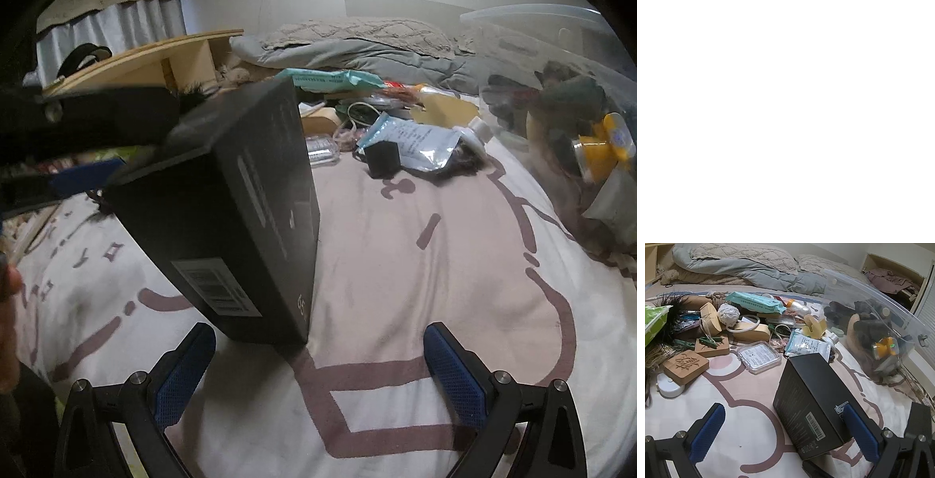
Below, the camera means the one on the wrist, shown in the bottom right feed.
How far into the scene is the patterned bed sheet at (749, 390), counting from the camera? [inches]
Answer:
approximately 8in
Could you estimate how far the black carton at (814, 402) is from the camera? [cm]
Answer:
approximately 12cm
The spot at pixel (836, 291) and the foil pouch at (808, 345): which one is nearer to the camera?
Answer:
the foil pouch at (808, 345)
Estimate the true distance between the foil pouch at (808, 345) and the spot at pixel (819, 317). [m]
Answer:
approximately 0.26m
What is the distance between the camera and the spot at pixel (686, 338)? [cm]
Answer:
approximately 25cm
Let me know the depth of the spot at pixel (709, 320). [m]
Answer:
approximately 0.25m
